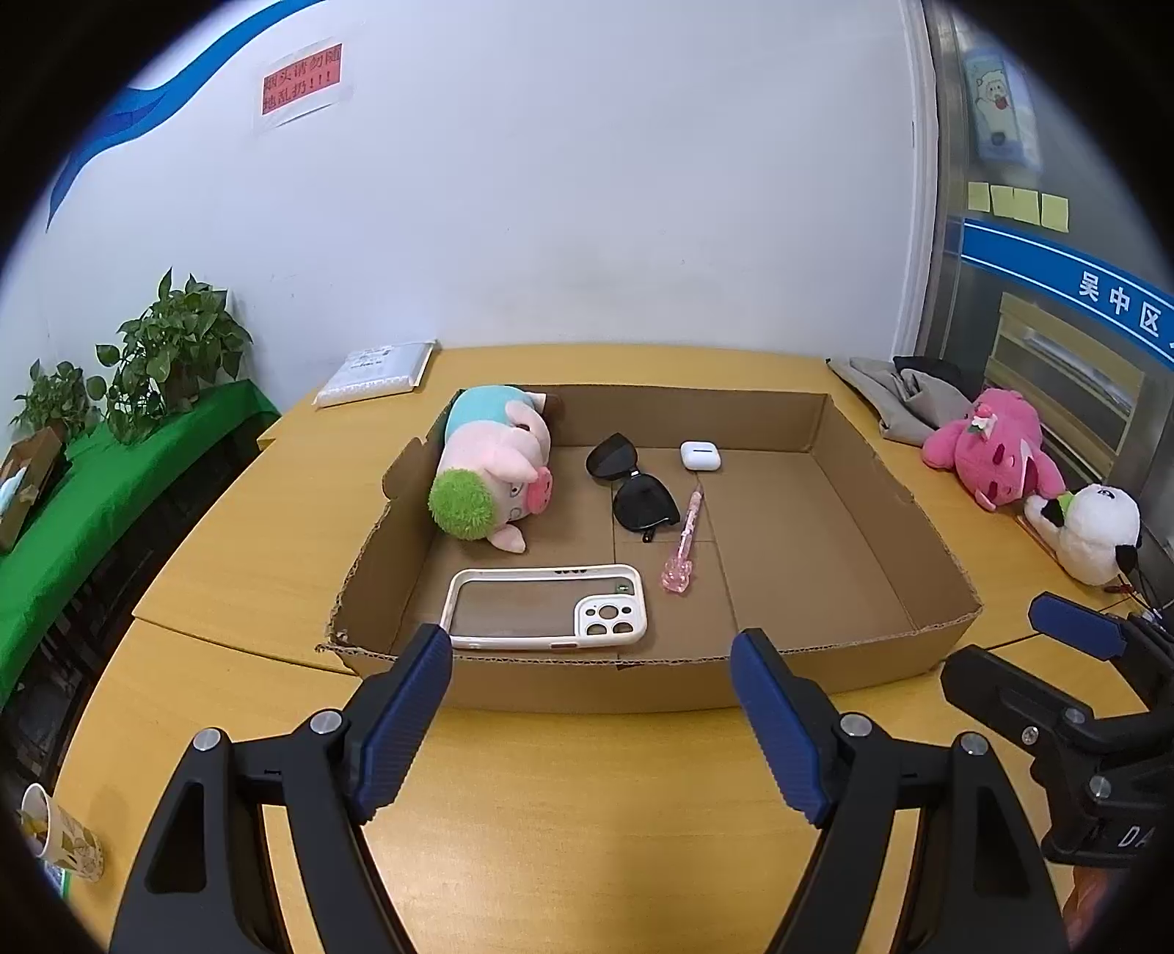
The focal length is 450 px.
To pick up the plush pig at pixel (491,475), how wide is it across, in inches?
3.9 in.
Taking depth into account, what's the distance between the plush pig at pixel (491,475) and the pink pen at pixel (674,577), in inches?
6.7 in.
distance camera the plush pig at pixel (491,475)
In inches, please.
14.2 in.
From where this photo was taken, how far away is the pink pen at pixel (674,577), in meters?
0.355 m.
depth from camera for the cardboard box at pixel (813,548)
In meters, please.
0.394 m.
